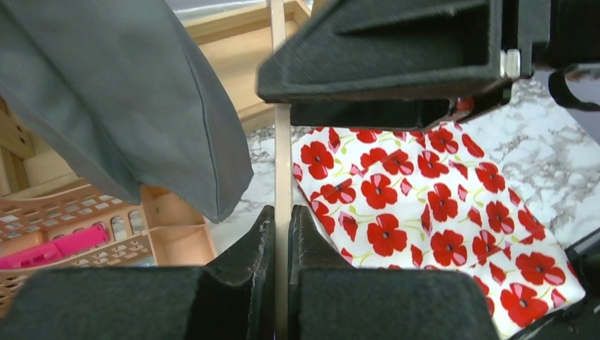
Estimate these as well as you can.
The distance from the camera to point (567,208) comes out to 57 cm.
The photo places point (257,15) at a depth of 61 cm.
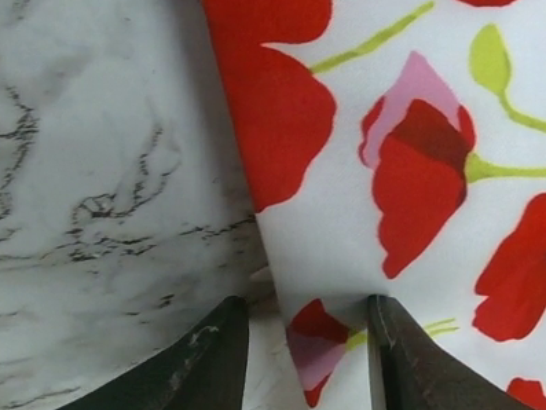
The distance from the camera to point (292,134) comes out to 12 cm.
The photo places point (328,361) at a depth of 15 cm.
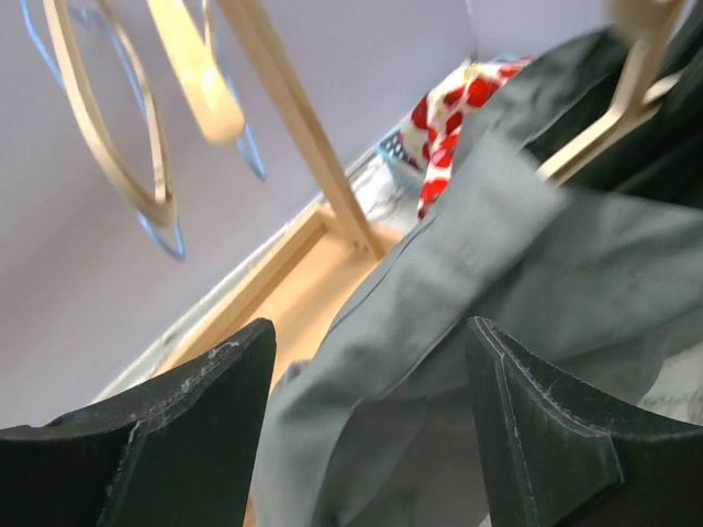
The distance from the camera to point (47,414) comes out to 72 cm.
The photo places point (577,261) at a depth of 22 cm.
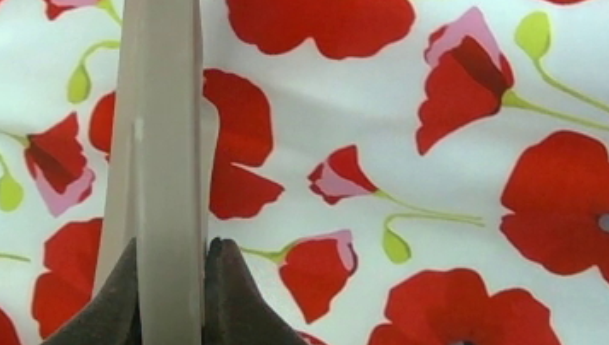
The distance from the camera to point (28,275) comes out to 26 cm.
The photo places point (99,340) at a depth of 9 cm.
